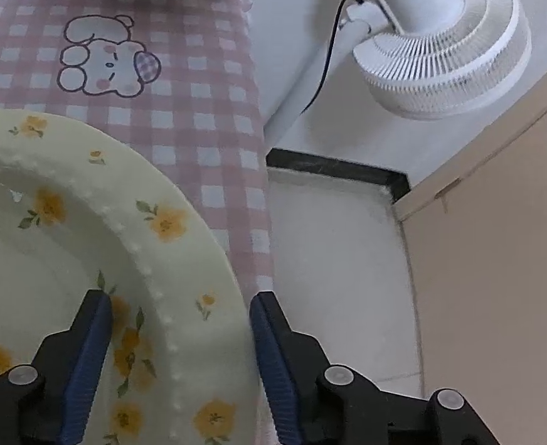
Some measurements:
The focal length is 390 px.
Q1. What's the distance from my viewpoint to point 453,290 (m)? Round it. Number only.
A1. 1.05

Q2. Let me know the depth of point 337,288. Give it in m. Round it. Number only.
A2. 1.09

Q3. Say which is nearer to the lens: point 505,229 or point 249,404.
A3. point 249,404

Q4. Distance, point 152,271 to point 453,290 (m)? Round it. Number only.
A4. 1.12

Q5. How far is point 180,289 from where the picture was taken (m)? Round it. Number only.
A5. 0.10

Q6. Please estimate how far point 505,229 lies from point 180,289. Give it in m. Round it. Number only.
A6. 1.03

